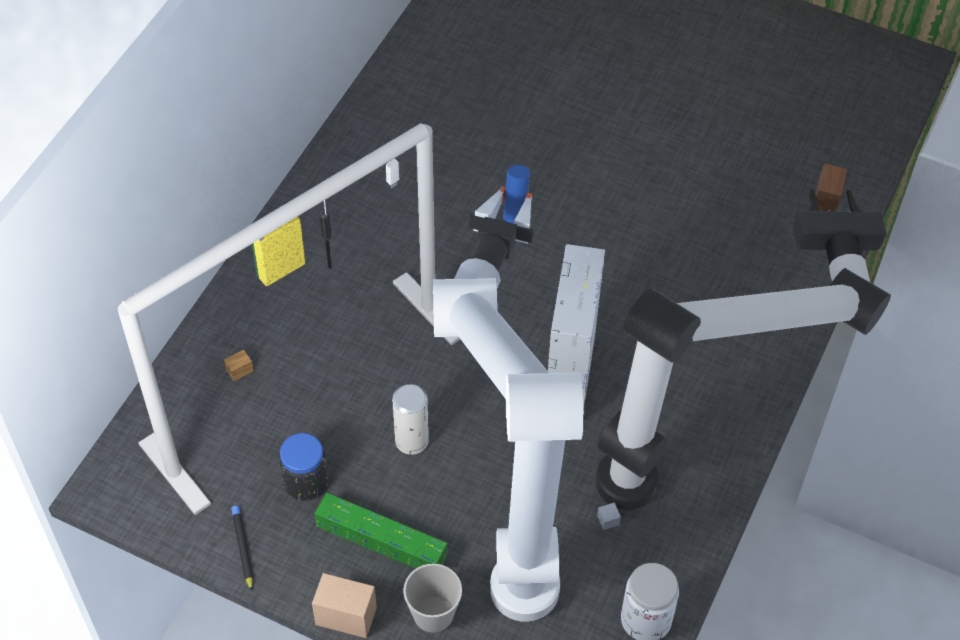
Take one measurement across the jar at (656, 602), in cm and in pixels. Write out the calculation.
Actual size ≈ 7.4 cm
Opposite edges: (624, 597), (675, 606)
Apparent size = sqrt((675 - 624)^2 + (606 - 597)^2) = 52 px
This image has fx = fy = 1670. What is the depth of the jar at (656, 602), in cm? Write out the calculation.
Distance = focal length * actual size / apparent size = 1670 * 7.4 / 52 = 237.7 cm
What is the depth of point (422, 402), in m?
2.547
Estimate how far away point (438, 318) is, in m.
2.249
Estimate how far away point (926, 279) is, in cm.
272.0
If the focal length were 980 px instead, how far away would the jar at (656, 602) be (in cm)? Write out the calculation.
Distance = focal length * actual size / apparent size = 980 * 7.4 / 52 = 139.5 cm
